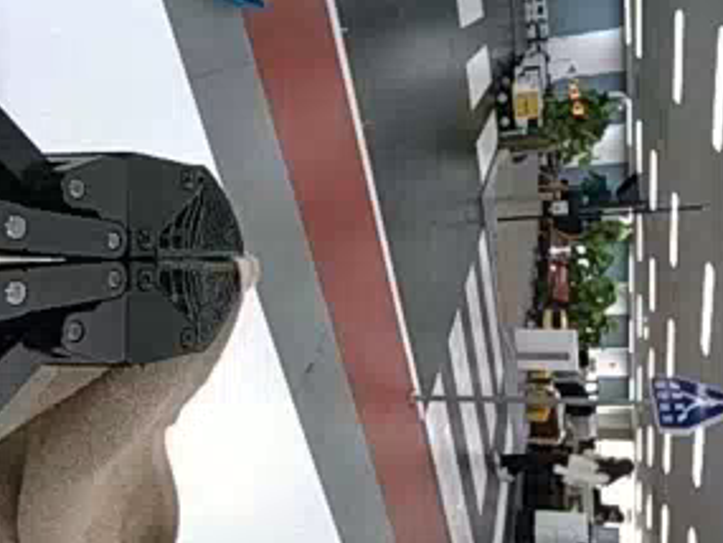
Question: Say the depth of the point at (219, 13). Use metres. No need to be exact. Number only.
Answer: 1.99

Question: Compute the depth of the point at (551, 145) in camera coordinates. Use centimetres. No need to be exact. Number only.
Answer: 827

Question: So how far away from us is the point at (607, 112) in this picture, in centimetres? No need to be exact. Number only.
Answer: 879

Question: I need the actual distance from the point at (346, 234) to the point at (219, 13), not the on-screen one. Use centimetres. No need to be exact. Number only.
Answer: 127

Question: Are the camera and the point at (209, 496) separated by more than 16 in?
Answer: Yes.

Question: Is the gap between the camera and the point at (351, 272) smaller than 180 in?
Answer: Yes.

